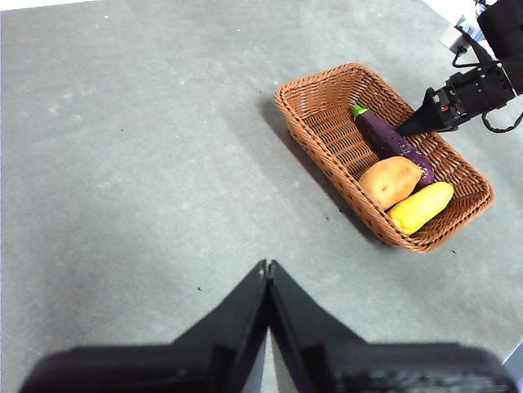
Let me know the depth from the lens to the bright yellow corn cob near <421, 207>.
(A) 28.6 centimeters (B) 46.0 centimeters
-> (B)
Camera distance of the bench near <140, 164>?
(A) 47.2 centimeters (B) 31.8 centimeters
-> (A)
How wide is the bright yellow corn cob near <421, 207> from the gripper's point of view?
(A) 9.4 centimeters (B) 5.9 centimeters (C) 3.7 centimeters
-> (C)
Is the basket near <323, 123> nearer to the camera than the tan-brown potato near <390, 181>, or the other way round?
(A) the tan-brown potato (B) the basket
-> (A)
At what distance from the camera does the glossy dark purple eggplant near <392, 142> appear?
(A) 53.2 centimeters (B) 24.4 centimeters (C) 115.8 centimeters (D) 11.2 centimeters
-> (A)
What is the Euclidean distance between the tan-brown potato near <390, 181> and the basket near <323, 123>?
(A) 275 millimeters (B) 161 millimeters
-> (B)
